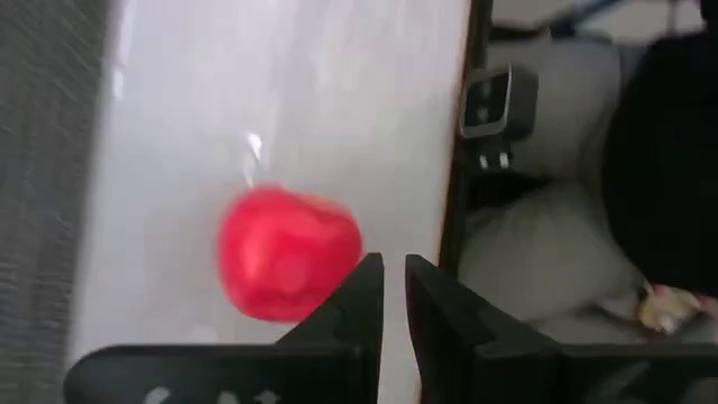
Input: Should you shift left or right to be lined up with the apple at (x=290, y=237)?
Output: left
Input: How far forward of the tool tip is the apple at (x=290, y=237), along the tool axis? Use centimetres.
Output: 6 centimeters
